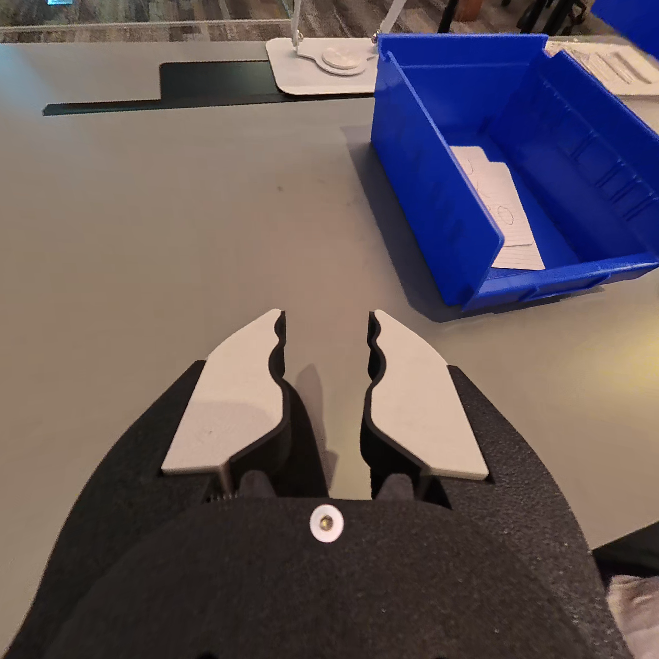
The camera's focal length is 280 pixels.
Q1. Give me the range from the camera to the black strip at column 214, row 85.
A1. Approximately 40.2 centimetres.

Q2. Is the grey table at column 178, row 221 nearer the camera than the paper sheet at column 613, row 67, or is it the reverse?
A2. The grey table, it seems.

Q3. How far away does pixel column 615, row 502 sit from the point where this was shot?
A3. Roughly 21.6 centimetres.

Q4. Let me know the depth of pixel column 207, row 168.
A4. About 33.0 centimetres from the camera.

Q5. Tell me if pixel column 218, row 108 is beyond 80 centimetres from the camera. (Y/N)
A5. N

